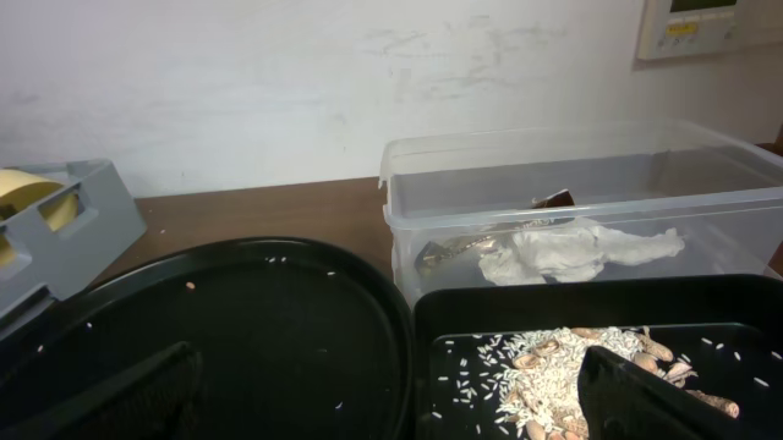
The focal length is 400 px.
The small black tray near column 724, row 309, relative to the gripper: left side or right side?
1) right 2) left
1)
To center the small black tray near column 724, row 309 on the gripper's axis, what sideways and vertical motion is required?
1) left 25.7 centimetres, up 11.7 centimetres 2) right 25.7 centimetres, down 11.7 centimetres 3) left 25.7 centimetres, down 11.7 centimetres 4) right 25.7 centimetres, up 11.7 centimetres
2)
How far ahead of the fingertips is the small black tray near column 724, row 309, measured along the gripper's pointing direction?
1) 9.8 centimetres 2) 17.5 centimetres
2)
